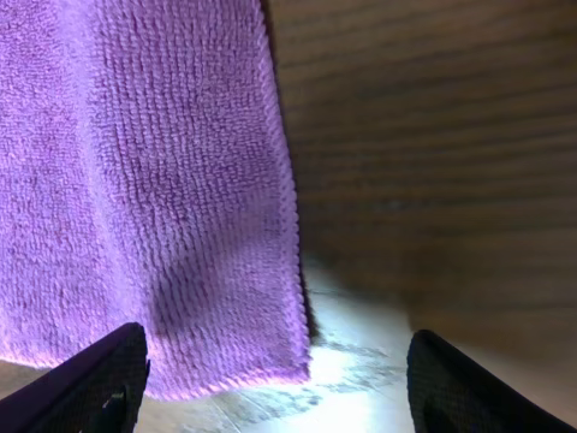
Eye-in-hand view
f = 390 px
what depth is the cloth at (96, 199) at
(a) 1 inch (b) 2 inches (c) 3 inches (d) 5 inches
Answer: d
Say whether the cloth at (96, 199) is left of the gripper.
(a) No (b) Yes
Answer: b
Camera frame question: should the TCP go up or down to point at the cloth at (96, 199)?
(a) up (b) down
Answer: a
